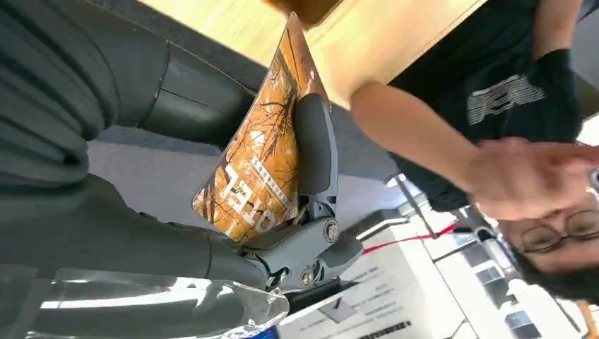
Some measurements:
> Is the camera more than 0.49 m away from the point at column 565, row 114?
Yes.
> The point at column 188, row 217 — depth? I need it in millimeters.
Close to 2814 mm.
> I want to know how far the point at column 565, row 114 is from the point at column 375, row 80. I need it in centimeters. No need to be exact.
Looks like 54 cm.
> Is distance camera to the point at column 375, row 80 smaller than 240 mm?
No.
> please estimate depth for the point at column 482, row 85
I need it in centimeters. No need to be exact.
The depth is 77 cm.
